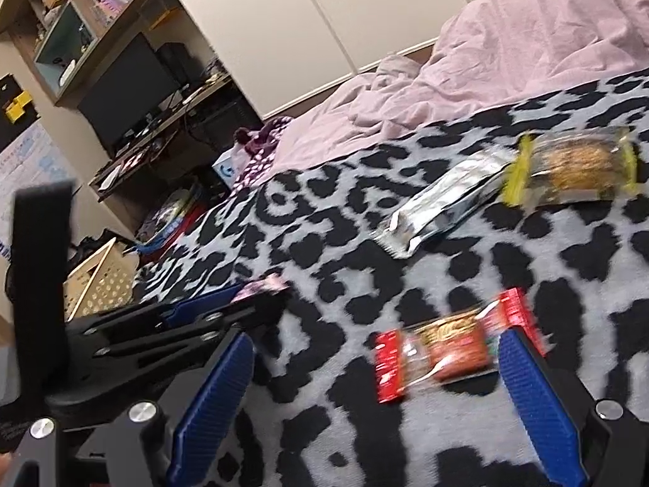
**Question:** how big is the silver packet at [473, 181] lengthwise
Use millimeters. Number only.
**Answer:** 95

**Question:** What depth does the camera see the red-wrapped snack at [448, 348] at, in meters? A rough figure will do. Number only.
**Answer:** 0.15

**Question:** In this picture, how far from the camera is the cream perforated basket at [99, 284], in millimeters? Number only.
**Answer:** 359

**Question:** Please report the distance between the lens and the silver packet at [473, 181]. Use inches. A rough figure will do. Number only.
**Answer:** 8

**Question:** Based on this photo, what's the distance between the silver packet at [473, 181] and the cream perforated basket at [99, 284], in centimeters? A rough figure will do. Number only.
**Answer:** 41

